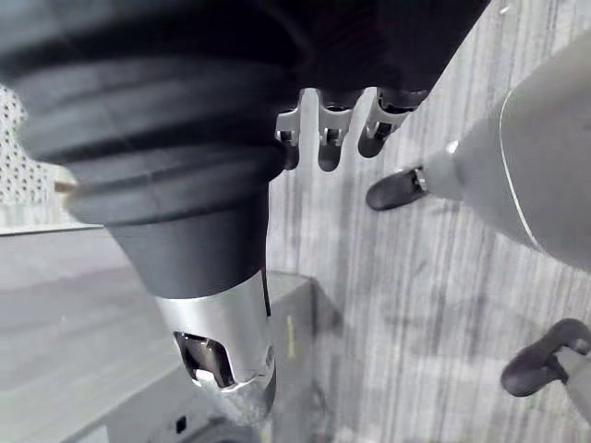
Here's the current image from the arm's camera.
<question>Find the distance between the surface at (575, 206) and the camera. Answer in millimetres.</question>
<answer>109</answer>
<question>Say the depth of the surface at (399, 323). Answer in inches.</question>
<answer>25.7</answer>
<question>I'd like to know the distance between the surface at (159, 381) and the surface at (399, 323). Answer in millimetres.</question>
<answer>530</answer>
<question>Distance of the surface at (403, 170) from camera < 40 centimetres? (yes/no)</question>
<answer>no</answer>
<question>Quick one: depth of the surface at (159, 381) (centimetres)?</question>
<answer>31.5</answer>
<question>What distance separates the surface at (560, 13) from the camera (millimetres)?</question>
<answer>484</answer>
